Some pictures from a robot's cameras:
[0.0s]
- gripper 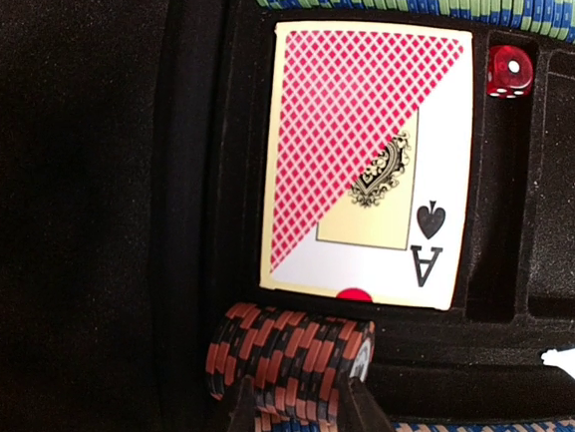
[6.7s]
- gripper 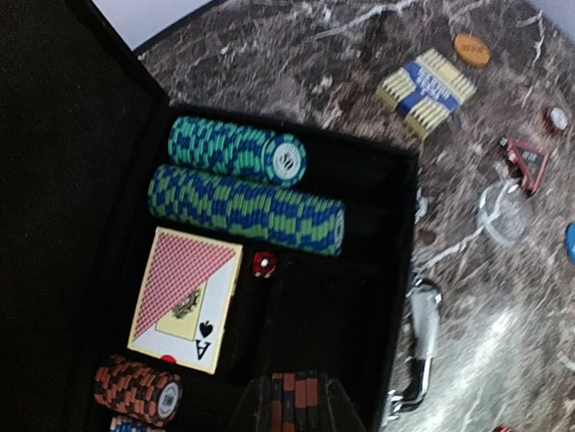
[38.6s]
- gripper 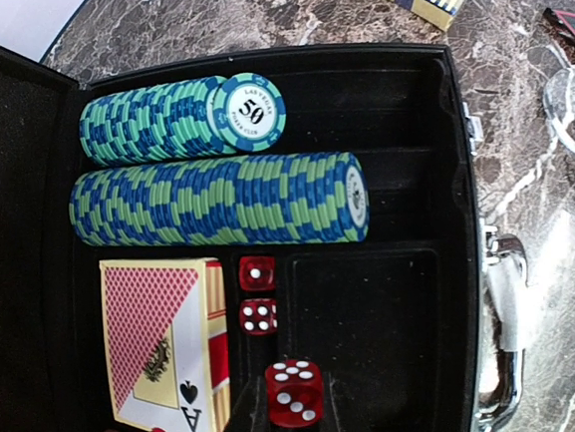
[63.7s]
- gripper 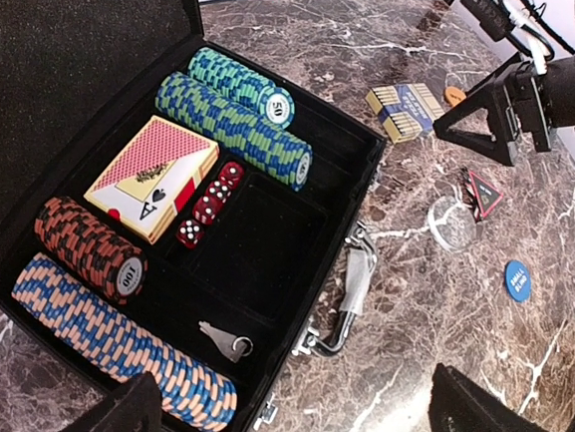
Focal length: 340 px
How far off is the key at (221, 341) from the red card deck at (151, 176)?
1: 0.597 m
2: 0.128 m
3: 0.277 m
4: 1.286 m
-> 2: 0.128 m
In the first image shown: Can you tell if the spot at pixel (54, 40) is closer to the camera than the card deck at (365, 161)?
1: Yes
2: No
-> 1: Yes
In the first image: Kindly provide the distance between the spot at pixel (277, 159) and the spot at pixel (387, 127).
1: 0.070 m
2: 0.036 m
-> 2: 0.036 m
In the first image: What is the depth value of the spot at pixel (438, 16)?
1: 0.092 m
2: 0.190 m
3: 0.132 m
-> 1: 0.092 m
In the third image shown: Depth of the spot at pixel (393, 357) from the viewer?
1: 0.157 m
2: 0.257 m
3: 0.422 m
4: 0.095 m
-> 1: 0.157 m
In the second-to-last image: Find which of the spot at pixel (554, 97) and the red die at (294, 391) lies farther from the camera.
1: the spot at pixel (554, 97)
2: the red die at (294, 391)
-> 1: the spot at pixel (554, 97)
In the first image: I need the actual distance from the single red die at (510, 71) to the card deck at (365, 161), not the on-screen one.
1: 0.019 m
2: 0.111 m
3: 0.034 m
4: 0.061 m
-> 4: 0.061 m
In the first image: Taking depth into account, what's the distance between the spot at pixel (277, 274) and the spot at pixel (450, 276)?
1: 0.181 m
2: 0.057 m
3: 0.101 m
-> 2: 0.057 m
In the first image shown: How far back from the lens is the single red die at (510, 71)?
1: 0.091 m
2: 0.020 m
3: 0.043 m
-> 1: 0.091 m
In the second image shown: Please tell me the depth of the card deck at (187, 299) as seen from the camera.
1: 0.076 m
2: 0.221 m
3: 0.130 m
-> 2: 0.221 m
